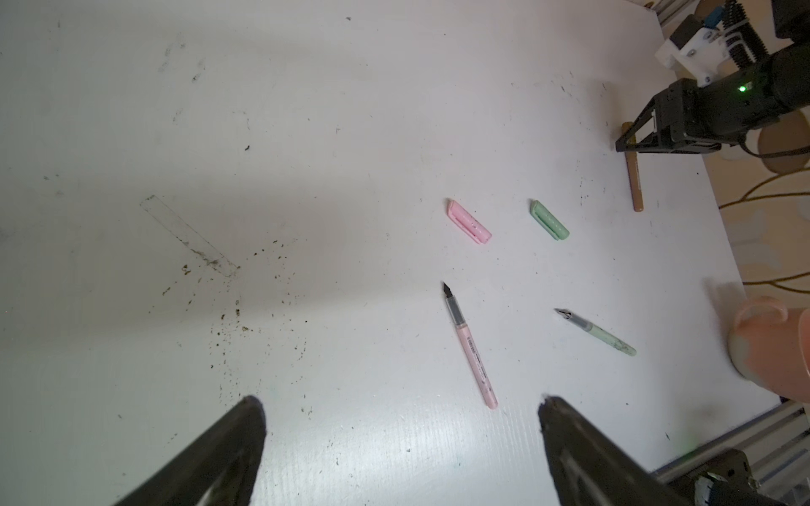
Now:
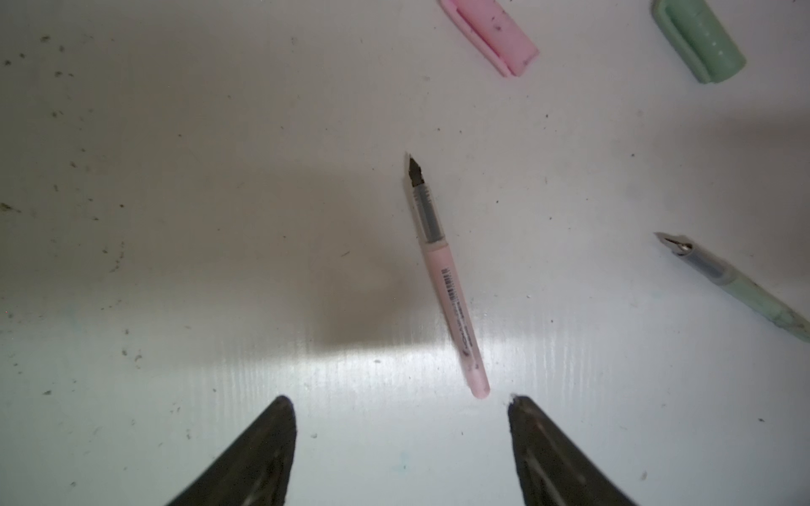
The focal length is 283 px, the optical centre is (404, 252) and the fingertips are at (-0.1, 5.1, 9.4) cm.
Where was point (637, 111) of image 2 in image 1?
[534, 253]
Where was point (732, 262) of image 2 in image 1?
[589, 319]
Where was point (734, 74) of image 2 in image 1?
[567, 236]
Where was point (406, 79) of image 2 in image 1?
[437, 247]
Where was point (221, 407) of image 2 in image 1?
[356, 438]
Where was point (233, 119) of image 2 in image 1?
[361, 272]
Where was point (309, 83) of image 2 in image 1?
[395, 252]
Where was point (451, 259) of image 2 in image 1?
[470, 332]
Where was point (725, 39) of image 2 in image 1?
[559, 223]
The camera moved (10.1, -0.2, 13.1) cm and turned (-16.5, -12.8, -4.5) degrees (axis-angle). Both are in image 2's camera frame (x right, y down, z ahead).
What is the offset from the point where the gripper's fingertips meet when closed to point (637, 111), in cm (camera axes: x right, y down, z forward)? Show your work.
In image 1: (534, 253)
Lens distortion: small, but non-square pixels can throw off triangulation
Depth by eye ≈ 15.5 cm
Right of the camera ≈ 12.8 cm
Down from the camera ≈ -7.3 cm
Offset = (right, down, depth) - fingertips = (12.8, -7.3, 15.5) - (-0.1, 5.1, 9.4) = (12.9, -12.4, 6.1) cm
Between the fingers? no
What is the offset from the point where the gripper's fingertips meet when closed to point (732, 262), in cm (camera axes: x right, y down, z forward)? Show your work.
In image 1: (589, 319)
Lens distortion: small
Without the rotation = (589, 319) rotated by (16.5, 12.8, 4.5) degrees = (683, 260)
Parallax in x = 683 - 732 = -49 px
Pixels from centre = 683 - 404 = 279 px
Depth = (focal length · move right - pixels from centre · move ahead) / parallax = (283 · 10.1 - 279 · 13.1) / (-49) = (2858.3 - 3654.9) / (-49) = -796.6 / (-49) = 16.3 cm
Right of the camera = (x - centre x) · depth / focal length = (732 - 404) · 16.3 / 283 = 18.9 cm
Down from the camera = (y - centre y) · depth / focal length = (262 - 252) · 16.3 / 283 = 0.6 cm
Offset = (right, down, depth) - fingertips = (18.9, 0.6, 16.3) - (-0.1, 5.1, 9.4) = (19.0, -4.5, 6.9) cm
Between the fingers? no
